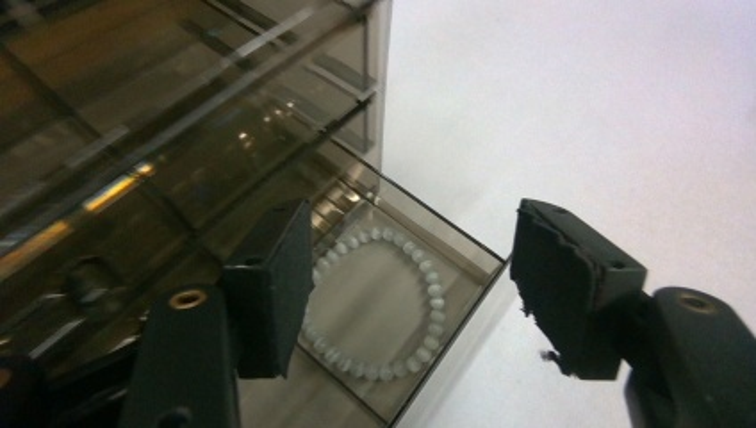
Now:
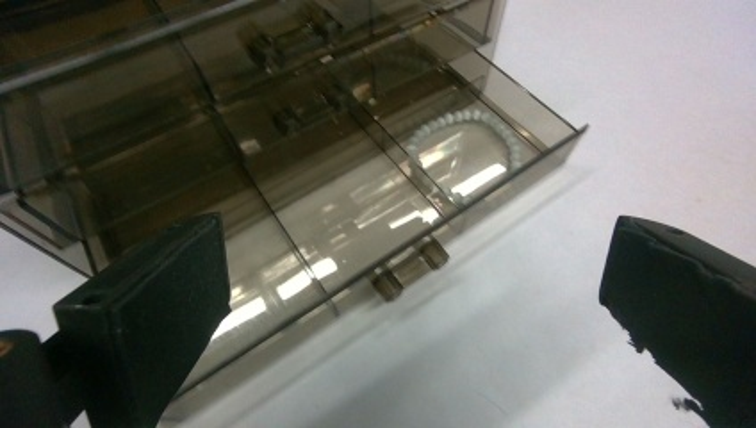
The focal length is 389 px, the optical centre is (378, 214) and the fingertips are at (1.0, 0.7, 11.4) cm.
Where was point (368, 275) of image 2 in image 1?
out of view
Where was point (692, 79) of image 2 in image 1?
[599, 127]
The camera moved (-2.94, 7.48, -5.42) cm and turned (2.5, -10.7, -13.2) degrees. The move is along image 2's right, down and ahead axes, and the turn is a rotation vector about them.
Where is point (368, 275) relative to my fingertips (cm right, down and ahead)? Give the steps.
Match in image 1: out of view, so can't triangulate
Estimated depth ≈ 15.5 cm
Right of the camera = (x - centre x) * depth / focal length = (368 - 378) * 15.5 / 389 = -0.4 cm
Down from the camera = (y - centre y) * depth / focal length = (275 - 214) * 15.5 / 389 = 2.4 cm
Offset = (right, down, depth) - fingertips = (-0.4, 2.4, 15.5) - (1.0, 0.7, 11.4) = (-1.4, 1.7, 4.1) cm
Would the fingertips close on that exact spot? no
